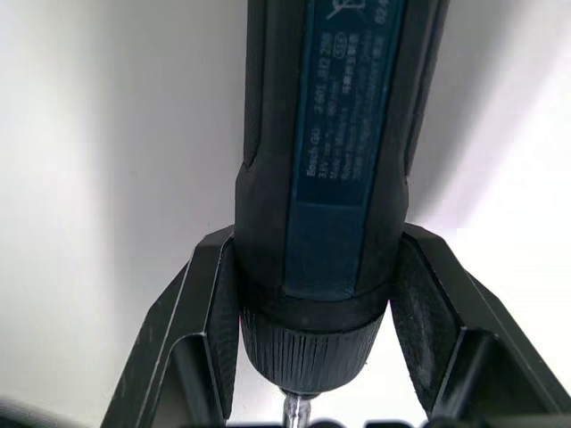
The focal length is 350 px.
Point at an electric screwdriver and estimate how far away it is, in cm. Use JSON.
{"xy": [340, 69], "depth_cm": 5.7}
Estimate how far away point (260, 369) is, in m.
0.093
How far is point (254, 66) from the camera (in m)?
0.065
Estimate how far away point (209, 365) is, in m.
0.063
